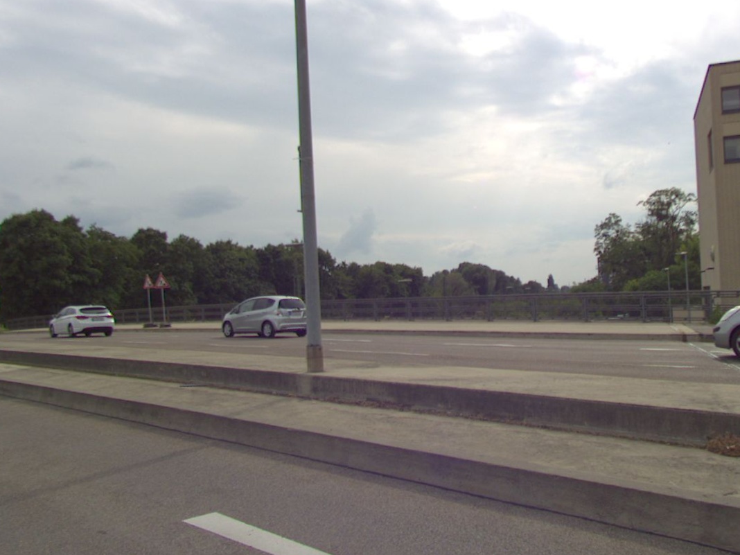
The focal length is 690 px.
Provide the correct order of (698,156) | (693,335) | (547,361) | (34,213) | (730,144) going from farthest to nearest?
(34,213), (698,156), (730,144), (693,335), (547,361)

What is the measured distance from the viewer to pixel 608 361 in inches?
491

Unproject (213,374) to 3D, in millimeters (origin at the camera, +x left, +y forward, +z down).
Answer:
(2336, 10602, 1421)

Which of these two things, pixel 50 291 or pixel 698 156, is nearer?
pixel 698 156

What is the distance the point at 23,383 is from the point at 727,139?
1482 inches

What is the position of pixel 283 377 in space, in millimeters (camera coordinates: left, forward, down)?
(1126, 9306, 1290)

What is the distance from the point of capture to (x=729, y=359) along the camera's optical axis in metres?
11.9

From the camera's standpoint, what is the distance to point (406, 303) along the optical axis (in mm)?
31240

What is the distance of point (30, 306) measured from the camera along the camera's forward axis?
72.6 metres

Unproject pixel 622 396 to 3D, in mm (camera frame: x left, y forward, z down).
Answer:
(-2281, 6048, 1047)

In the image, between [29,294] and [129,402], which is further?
[29,294]

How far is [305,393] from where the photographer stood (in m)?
8.96

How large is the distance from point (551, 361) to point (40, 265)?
72.3 m

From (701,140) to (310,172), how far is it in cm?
4217

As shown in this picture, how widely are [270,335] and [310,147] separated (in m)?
16.2

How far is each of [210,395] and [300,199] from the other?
2887 millimetres

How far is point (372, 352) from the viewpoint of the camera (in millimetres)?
16975

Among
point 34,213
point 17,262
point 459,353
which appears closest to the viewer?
point 459,353

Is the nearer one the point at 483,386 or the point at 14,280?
the point at 483,386

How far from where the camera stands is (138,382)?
38.6ft

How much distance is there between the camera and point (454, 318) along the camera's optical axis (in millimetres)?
29139

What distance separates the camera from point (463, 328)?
25.7m

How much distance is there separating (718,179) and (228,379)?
3582cm
